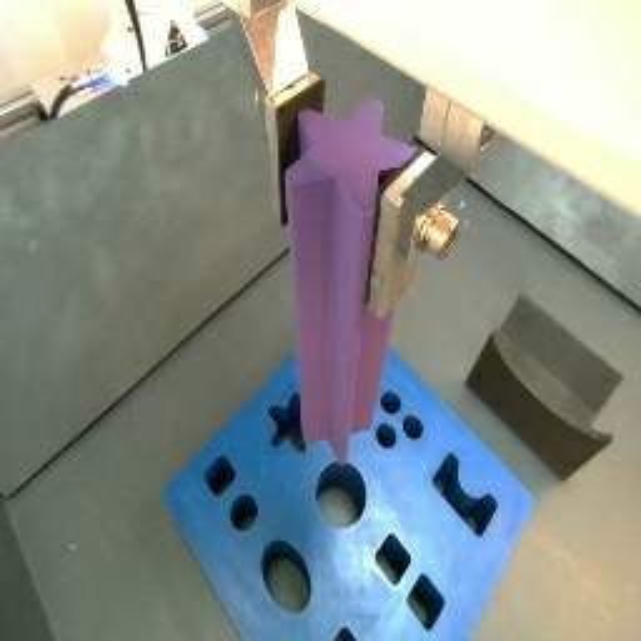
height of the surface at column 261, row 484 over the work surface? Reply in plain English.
Its height is 4.9 centimeters.
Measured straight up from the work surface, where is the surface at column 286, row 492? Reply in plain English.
Its height is 4.9 centimeters.
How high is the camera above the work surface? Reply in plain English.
The camera is at 37.6 centimeters.
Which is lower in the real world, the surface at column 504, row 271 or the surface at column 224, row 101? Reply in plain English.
The surface at column 504, row 271 is lower.
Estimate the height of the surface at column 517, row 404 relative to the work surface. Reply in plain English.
Its height is 3.3 centimeters.
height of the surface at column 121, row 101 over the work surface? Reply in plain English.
It's 16.0 centimeters up.
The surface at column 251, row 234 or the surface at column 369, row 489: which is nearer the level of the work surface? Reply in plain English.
It's the surface at column 251, row 234.
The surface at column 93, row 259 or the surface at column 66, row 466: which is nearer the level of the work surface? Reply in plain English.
The surface at column 66, row 466 is lower.
